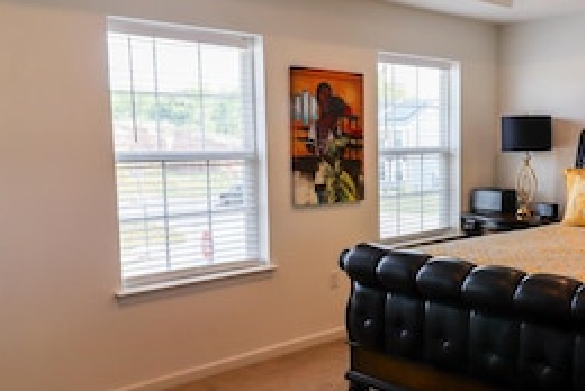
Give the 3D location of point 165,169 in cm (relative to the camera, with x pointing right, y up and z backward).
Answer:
(-68, 14, -409)

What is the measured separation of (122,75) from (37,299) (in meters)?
1.24

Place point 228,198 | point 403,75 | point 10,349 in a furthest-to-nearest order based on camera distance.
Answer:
point 403,75 → point 228,198 → point 10,349

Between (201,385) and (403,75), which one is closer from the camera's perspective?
(201,385)

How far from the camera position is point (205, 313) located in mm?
4168

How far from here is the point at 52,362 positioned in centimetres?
370

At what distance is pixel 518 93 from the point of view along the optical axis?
5.58 meters

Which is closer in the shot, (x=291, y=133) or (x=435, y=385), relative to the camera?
(x=435, y=385)

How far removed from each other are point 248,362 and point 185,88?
170 centimetres

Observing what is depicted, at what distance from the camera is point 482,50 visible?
18.4 ft

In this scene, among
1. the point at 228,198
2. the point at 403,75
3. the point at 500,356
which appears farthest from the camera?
the point at 403,75

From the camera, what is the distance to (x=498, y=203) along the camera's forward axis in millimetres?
5282

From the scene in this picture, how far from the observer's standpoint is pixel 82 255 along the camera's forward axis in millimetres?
3765

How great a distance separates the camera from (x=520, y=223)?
16.5 ft

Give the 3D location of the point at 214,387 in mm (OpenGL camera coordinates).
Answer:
(-410, -1099, -3976)

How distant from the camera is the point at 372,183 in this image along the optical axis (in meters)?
4.89

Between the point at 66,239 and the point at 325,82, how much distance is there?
185cm

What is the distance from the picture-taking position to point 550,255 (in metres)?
3.34

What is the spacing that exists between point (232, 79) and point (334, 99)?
695mm

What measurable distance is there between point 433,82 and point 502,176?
3.63 feet

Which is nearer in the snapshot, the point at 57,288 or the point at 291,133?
the point at 57,288

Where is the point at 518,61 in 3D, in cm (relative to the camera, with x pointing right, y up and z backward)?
(194, 116, -557)

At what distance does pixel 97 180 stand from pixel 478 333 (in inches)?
83.6
